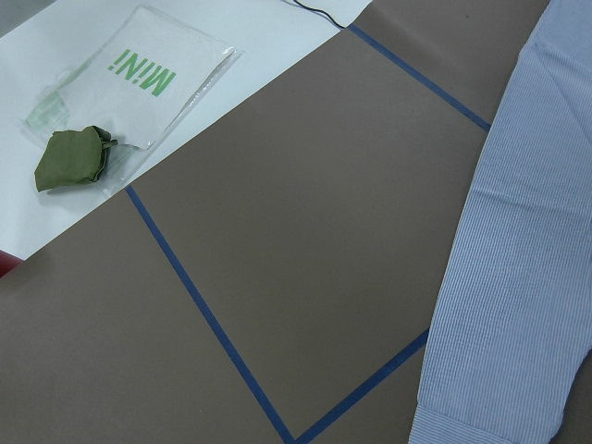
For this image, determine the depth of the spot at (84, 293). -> Approximately 0.541 m
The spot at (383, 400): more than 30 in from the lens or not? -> No
